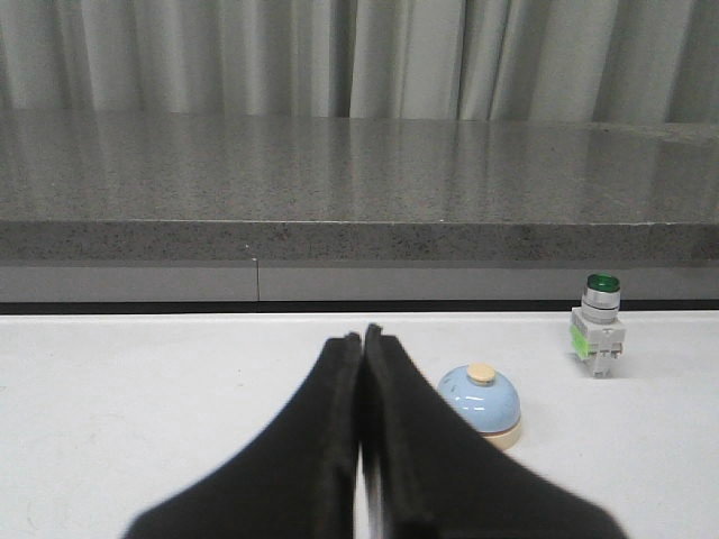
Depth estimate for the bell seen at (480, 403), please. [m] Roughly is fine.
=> 0.38 metres
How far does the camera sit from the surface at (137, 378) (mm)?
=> 439 millimetres
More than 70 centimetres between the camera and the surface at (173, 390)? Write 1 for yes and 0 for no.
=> 0
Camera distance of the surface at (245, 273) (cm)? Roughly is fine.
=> 53 centimetres
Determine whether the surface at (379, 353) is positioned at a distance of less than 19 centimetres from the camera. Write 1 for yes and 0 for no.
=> 1
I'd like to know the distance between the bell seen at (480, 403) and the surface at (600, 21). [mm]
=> 958 millimetres
